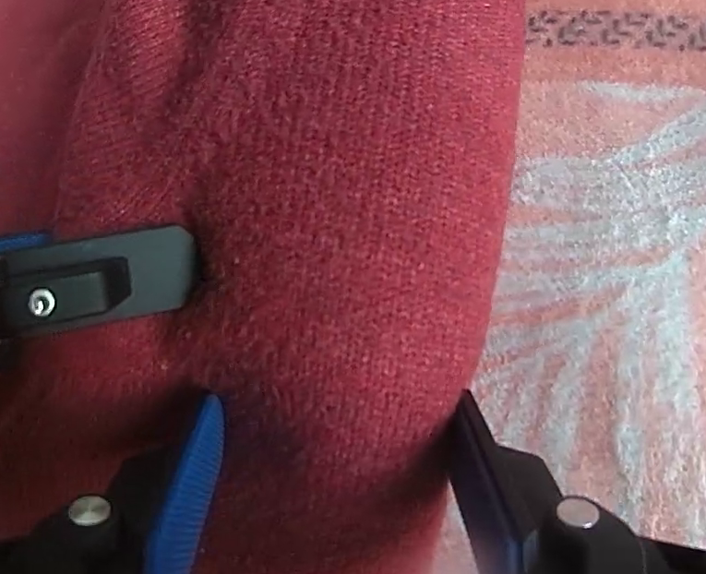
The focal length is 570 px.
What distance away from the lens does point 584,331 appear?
125 mm

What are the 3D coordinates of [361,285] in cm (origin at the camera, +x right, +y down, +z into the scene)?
(0.2, 0.0, 10.3)

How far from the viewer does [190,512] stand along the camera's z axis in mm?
84

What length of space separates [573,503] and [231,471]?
0.067 metres

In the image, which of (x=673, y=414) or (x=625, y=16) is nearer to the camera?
(x=673, y=414)

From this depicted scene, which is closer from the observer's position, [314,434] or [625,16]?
[314,434]

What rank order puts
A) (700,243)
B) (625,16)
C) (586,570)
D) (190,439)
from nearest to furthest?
(586,570)
(190,439)
(700,243)
(625,16)

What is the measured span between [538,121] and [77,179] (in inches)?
4.66

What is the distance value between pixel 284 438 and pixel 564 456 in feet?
0.210

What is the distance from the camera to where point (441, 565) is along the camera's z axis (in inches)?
4.72

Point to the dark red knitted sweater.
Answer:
[320,106]

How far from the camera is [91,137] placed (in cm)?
12.0

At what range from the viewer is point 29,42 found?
0.248 m

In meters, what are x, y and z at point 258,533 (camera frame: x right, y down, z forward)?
(-0.019, 0.050, 0.106)

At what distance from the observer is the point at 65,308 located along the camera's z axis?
9.4 cm

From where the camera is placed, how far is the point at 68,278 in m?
0.094

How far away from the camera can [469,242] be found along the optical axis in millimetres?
107

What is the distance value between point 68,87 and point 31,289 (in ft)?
0.546
